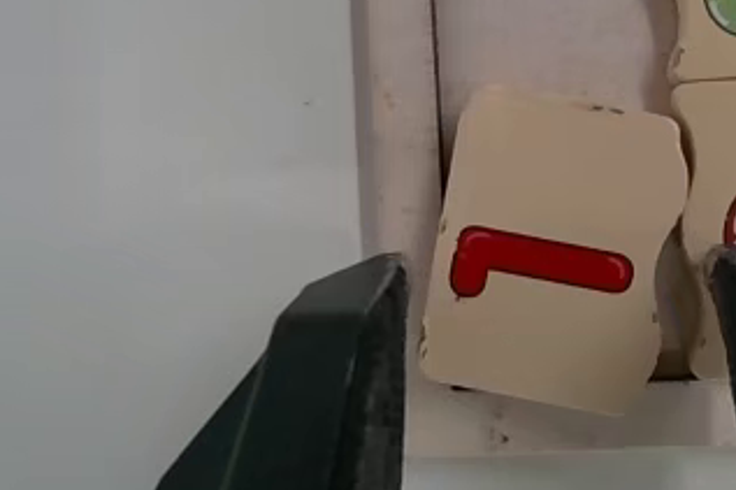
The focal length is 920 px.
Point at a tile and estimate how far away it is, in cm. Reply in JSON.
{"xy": [565, 191], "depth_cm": 10.8}
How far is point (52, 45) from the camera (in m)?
0.12
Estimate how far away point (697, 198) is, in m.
0.11
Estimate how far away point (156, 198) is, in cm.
11.6
